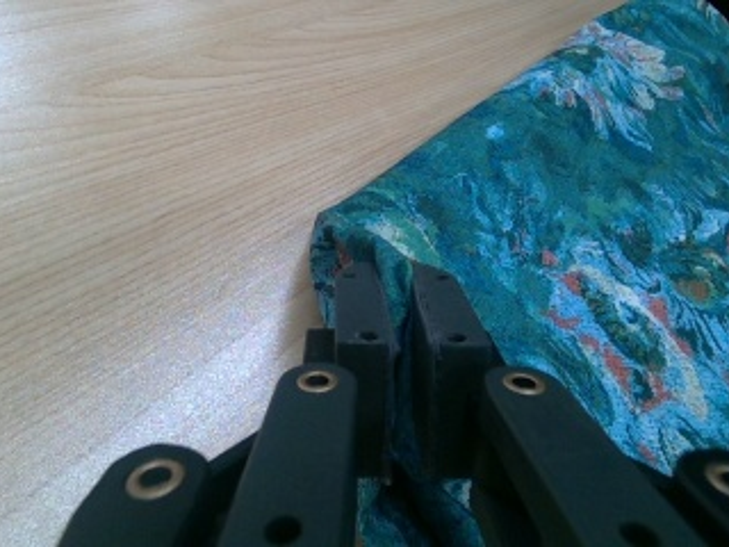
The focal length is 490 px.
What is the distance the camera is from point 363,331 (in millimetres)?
83

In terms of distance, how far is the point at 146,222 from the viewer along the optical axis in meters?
0.139

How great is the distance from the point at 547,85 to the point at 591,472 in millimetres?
220

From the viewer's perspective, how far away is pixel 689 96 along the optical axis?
0.273 metres

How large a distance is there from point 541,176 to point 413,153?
0.185ft

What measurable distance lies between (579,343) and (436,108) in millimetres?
119

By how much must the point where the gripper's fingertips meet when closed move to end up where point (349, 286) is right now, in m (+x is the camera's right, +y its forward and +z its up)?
(-0.009, -0.011, 0.004)

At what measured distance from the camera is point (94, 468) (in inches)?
3.92

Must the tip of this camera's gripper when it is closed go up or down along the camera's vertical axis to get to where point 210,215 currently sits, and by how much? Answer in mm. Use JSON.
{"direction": "up", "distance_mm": 24}

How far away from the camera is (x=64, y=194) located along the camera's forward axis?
13.6cm

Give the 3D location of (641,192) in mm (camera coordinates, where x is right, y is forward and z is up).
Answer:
(121, 218, 35)

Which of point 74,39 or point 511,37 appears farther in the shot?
point 511,37

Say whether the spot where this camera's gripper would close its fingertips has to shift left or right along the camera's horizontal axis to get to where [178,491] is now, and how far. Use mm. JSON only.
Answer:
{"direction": "left", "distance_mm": 27}

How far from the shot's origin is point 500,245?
6.98 inches

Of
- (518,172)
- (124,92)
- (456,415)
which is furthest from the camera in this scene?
(518,172)

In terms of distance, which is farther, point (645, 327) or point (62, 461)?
point (645, 327)

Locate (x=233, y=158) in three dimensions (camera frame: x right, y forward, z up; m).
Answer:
(-0.044, 0.164, 0.039)

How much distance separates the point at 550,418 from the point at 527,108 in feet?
0.620

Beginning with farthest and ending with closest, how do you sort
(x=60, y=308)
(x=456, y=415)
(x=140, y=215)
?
(x=140, y=215) > (x=60, y=308) > (x=456, y=415)

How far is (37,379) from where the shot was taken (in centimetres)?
10.6

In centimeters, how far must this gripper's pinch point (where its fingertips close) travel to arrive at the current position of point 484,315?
4.7

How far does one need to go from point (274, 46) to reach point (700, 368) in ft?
0.666

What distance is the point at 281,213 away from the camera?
6.16 inches

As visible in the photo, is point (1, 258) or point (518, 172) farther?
point (518, 172)

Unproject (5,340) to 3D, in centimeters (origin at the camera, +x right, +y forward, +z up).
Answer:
(-8.2, 10.9, -1.5)

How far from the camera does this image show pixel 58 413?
0.103 metres

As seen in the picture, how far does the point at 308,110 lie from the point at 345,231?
8.3cm
